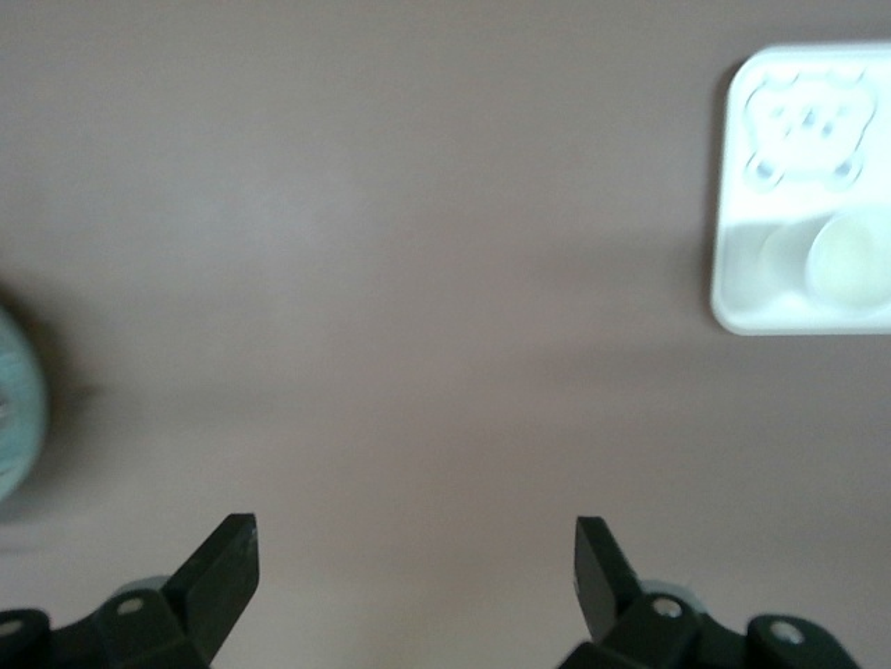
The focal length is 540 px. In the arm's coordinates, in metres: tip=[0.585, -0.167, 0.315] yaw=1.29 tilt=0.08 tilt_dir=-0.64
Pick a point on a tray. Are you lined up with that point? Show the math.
Tray: pixel (727, 209)
Where the gripper would land: (448, 351)
Error right in the picture ≈ 0.233 m
Error up in the picture ≈ 0.117 m
Picture right, in the arm's axes = (cos(yaw), sin(yaw)) = (cos(1.29), sin(1.29)) = (0.277, 0.961)
Picture up, in the arm's axes = (-sin(yaw), cos(yaw)) = (-0.961, 0.277)
Move = error right × picture right + error up × picture up = 0.233 × (0.277, 0.961) + 0.117 × (-0.961, 0.277) = (-0.048, 0.256) m
Target = tip + move = (0.585, -0.167) + (-0.048, 0.256) = (0.537, 0.089) m
Distance to move = √((-0.048)² + 0.256²) = 0.260 m
Lined up (within 0.02 m)? 0.260 ≥ 0.02, so no
